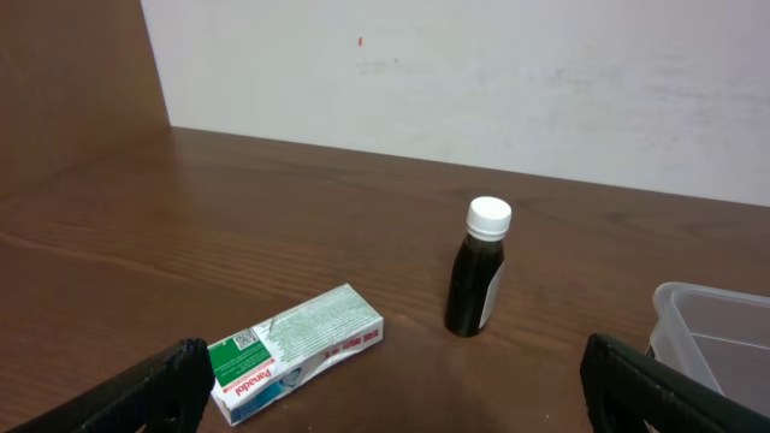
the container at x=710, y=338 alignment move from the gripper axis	Right 0.183 metres, down 0.086 metres
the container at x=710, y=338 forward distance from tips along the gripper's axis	0.096 metres
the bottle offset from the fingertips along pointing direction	0.170 metres
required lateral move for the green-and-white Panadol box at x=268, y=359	Left
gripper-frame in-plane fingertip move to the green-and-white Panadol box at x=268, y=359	Left 0.077 metres, down 0.123 metres
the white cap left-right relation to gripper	Right
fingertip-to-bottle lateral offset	Right 0.066 metres
